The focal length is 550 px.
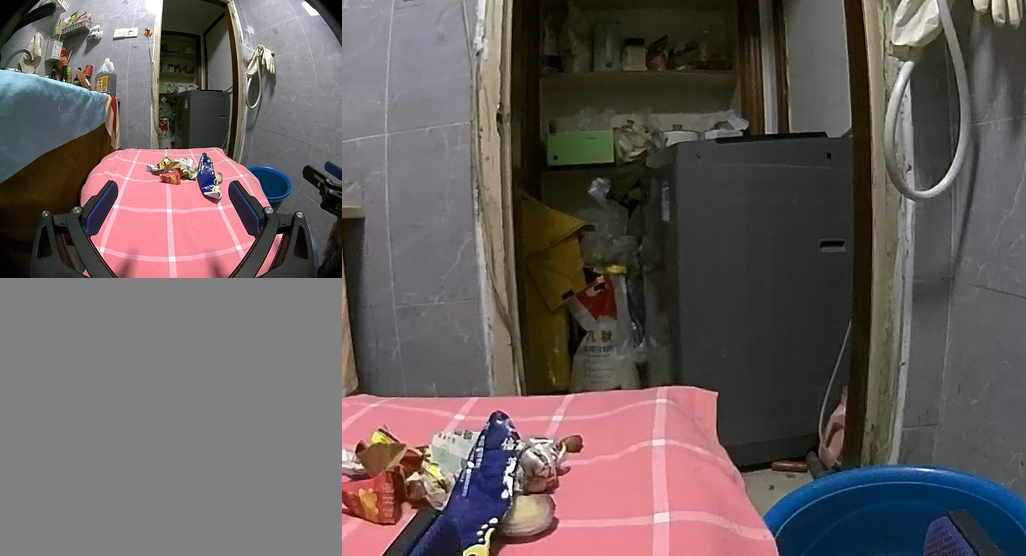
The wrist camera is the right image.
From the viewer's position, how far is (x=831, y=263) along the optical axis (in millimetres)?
1366

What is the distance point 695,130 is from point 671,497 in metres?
1.990

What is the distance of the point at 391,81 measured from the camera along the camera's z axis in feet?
2.661

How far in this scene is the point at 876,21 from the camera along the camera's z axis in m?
0.948

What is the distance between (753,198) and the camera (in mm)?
1306

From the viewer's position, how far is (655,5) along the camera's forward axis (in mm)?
2115

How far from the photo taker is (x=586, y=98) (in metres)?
2.102

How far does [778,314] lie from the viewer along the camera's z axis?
1.346 meters

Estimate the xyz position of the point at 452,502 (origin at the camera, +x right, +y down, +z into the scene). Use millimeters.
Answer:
(-148, 139, 306)

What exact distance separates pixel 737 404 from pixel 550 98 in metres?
1.418

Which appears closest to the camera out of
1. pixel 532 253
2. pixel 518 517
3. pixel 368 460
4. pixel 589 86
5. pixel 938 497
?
pixel 518 517

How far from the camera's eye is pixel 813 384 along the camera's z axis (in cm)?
138.3

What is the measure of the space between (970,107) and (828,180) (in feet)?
1.642

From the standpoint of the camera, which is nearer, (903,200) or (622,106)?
(903,200)

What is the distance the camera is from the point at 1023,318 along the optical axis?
30.41 inches

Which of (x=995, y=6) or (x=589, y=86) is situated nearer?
(x=995, y=6)

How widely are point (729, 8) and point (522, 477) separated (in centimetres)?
222.2

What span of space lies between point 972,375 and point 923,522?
0.489 m

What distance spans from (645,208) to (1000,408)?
1.197 metres

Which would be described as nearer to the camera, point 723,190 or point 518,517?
point 518,517

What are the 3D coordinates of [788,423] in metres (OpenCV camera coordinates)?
(0.274, 0.377, 1.389)

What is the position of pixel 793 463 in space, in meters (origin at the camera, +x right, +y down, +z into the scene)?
(0.298, 0.495, 1.411)

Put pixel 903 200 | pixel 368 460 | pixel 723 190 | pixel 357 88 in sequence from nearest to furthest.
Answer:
pixel 368 460, pixel 357 88, pixel 903 200, pixel 723 190
